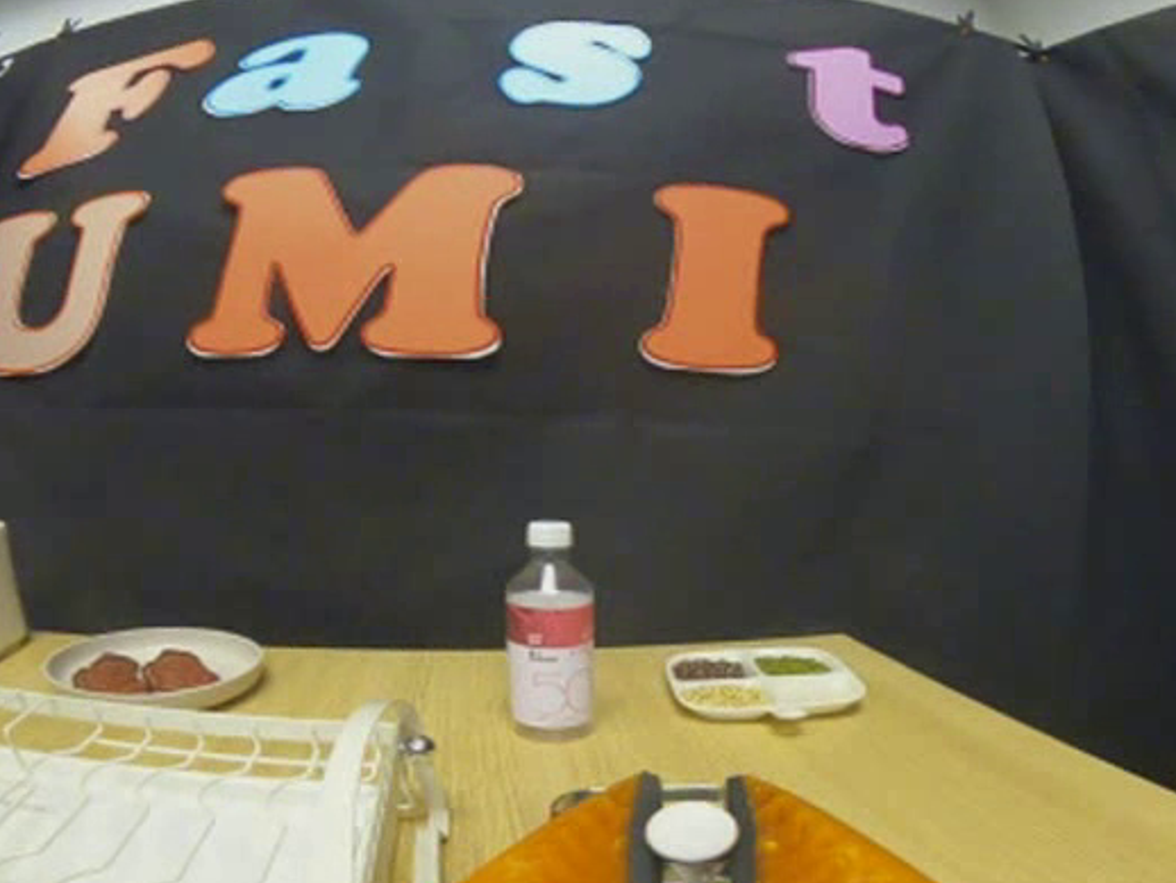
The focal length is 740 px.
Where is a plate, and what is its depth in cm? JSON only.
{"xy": [748, 695], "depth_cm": 57.4}
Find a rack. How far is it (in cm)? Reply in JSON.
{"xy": [121, 836], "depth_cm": 27.3}
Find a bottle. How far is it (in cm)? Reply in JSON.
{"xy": [546, 586], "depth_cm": 48.8}
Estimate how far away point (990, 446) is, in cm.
85.9
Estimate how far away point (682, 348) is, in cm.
77.5
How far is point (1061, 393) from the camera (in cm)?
87.5
